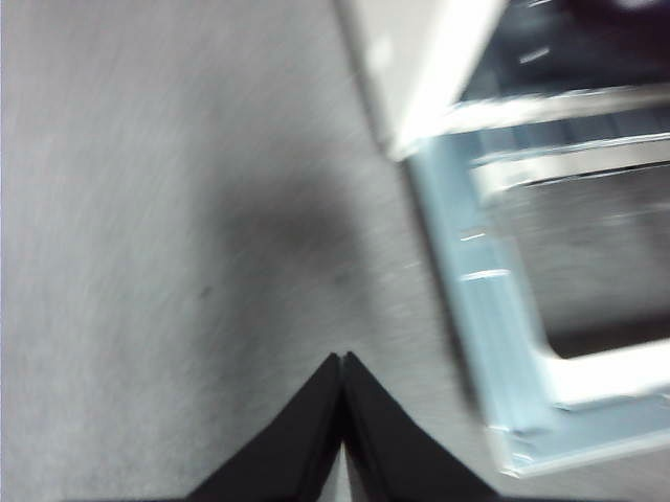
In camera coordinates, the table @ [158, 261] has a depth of 261 mm.
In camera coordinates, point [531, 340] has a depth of 219 mm.
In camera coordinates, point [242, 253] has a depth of 267 mm.
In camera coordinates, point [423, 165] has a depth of 259 mm.
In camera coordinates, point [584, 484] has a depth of 238 mm.
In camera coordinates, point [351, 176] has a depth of 290 mm.
